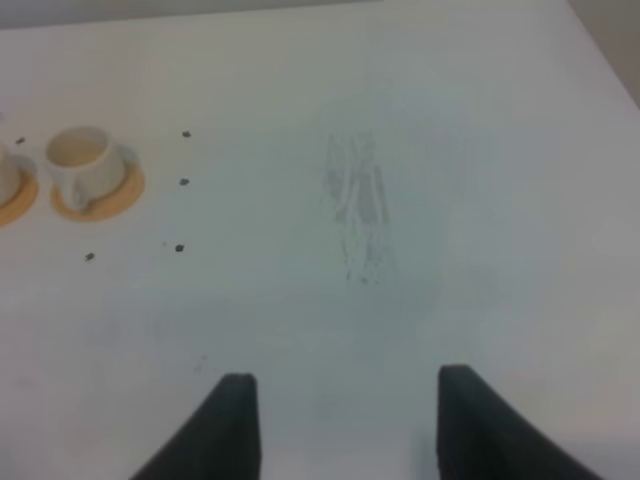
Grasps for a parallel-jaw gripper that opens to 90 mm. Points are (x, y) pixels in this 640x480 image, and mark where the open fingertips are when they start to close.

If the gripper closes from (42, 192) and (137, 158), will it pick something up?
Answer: Yes

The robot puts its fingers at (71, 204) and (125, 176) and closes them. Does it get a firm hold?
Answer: No

